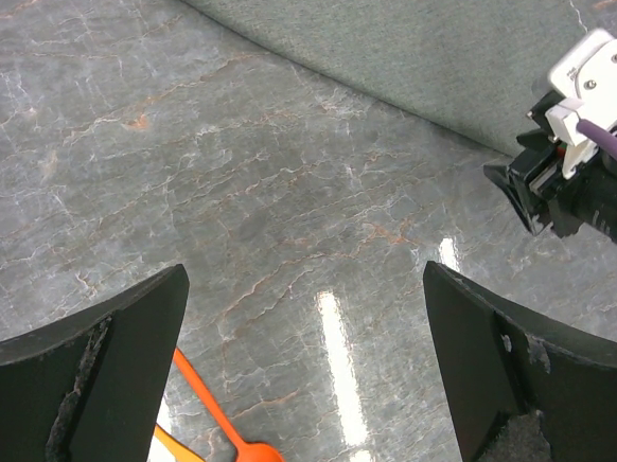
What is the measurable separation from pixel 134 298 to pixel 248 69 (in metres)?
0.320

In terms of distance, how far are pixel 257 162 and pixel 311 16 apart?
161mm

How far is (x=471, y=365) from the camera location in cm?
10.8

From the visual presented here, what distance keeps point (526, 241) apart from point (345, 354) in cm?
23.4

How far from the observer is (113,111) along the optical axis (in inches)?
13.66

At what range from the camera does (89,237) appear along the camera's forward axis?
33.3 centimetres

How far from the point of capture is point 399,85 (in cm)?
41.9

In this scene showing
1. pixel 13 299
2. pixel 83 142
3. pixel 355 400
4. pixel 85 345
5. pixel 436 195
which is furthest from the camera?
pixel 436 195

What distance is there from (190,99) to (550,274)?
410 millimetres

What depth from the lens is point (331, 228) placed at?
387 mm

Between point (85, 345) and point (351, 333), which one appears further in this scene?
point (351, 333)

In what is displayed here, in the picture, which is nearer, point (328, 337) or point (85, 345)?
point (85, 345)

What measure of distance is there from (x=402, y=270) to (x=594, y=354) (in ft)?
1.095

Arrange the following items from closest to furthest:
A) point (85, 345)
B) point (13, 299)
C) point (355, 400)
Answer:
1. point (85, 345)
2. point (13, 299)
3. point (355, 400)

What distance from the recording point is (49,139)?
13.07 inches

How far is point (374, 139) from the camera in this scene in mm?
408

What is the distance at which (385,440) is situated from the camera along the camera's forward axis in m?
0.379

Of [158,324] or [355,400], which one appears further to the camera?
[355,400]

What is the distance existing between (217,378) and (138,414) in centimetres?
25.2

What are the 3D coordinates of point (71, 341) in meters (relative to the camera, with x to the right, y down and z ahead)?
(-0.047, 0.022, 0.082)

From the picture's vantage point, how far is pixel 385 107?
0.416 m

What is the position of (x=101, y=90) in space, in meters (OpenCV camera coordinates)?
(-0.175, -0.119, 0.346)

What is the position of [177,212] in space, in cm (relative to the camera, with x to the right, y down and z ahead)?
(-11.1, -1.6, 35.2)
